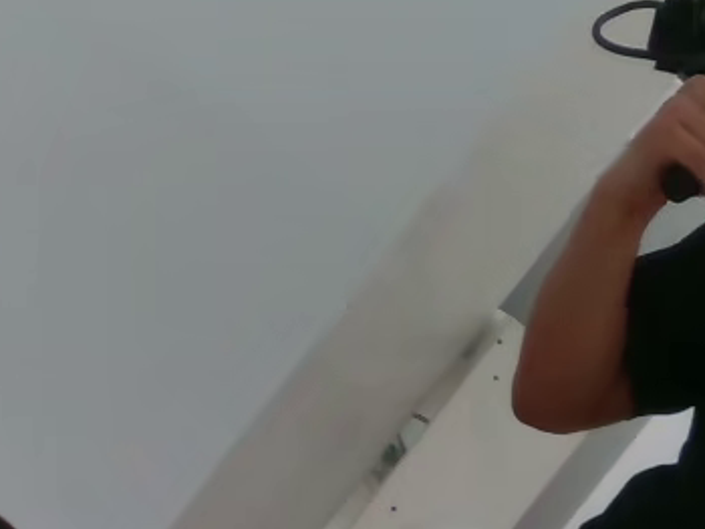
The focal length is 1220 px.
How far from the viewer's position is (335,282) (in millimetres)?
741

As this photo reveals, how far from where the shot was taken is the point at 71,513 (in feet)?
2.391

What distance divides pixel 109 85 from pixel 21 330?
151mm

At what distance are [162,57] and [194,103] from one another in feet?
0.102

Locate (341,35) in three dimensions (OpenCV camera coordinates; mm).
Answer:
(-6, -132, 705)

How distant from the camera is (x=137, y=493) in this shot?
738 mm

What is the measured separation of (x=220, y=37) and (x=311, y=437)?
11.91 inches

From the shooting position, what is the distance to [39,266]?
2.294 ft

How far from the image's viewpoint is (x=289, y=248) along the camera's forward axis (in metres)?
0.722

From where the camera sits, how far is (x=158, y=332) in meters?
0.721

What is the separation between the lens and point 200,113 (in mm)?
698

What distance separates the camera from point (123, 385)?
2.373 ft

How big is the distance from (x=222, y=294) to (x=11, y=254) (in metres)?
0.123

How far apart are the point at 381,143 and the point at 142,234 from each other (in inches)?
5.92

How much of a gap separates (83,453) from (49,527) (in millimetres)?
50

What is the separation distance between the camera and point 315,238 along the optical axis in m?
0.725

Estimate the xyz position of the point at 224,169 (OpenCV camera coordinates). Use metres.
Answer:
(-0.074, -0.055, 0.709)

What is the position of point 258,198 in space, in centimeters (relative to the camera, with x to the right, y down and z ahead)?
(-5.5, -3.9, 71.7)
